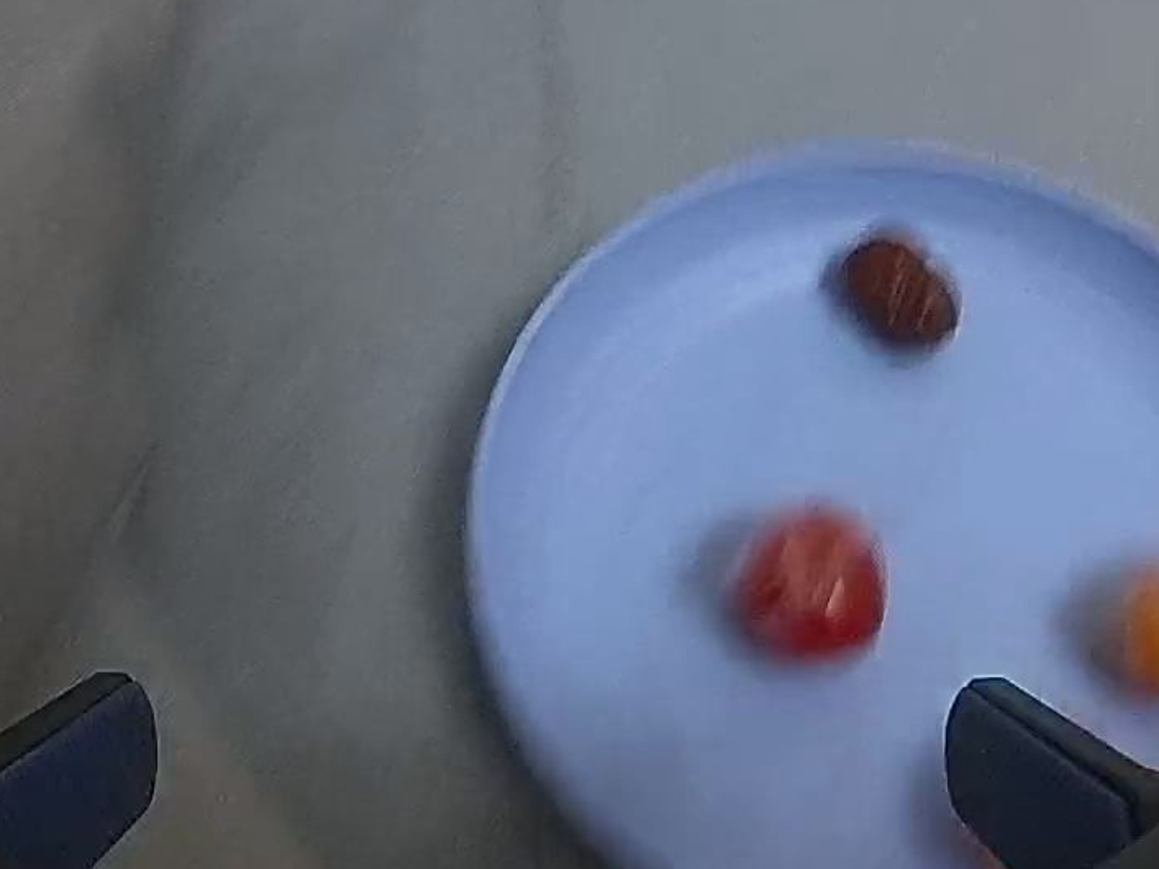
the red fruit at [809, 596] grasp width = 3.0 cm
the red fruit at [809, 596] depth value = 23.1 cm
